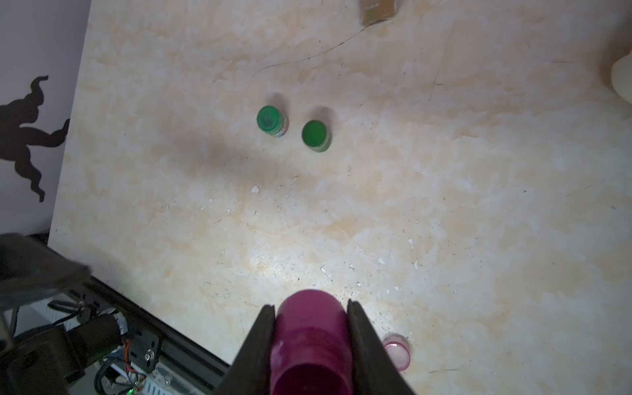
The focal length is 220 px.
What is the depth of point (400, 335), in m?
0.279
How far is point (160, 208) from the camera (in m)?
0.385
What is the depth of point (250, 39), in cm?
33.6
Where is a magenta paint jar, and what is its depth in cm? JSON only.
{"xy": [310, 355], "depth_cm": 6.8}
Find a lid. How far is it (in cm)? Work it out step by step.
Position in the image: (268, 117)
Edges: (261, 129), (275, 108)
Apparent span = √((275 - 261)² + (129 - 108)²) = 25 px
True span ≈ 3.1 cm
Distance = focal length · true span / apparent span = 220 · 3.1 / 25 = 27.3 cm
